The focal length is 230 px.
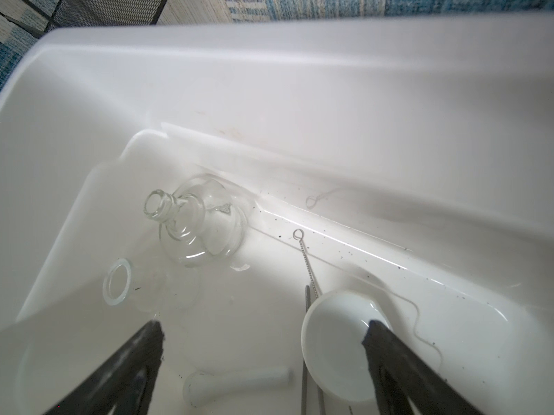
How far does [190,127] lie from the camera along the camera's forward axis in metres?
0.14

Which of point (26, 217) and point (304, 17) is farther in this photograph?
point (304, 17)

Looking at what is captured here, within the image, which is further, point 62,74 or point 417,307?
point 417,307

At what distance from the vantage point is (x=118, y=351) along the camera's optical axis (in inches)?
2.94

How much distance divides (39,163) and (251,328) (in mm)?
197

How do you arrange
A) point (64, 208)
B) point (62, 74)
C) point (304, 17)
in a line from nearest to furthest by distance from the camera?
point (62, 74) → point (64, 208) → point (304, 17)

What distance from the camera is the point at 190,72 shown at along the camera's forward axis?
98 mm

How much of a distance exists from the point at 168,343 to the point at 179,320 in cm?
2.5

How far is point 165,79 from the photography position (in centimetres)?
10.8

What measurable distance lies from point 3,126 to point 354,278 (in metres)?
0.25

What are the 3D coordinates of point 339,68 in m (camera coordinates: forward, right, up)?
(0.076, 0.020, 0.042)

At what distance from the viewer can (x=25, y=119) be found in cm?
13.3

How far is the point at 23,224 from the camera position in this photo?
14.4 centimetres

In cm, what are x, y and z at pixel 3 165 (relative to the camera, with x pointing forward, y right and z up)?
(13.2, -16.6, 2.4)

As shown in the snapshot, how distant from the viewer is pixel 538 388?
0.495 ft

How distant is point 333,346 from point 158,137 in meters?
0.20

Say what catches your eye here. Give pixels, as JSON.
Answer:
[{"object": "glass flask", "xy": [199, 222]}]

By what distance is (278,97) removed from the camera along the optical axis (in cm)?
9.4
